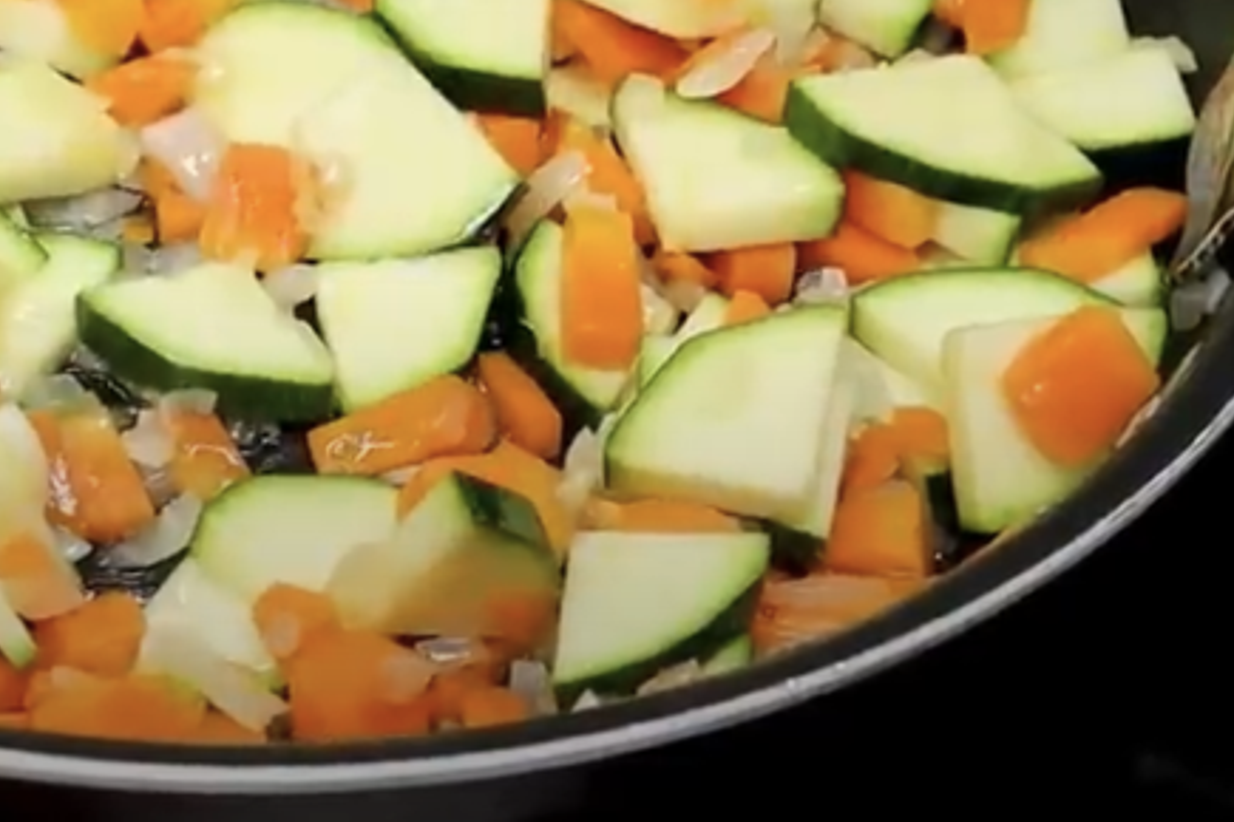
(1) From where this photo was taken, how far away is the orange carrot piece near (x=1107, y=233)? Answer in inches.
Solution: Approximately 18.1 in.
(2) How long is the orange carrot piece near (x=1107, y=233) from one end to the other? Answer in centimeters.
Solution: Approximately 2.3 cm.
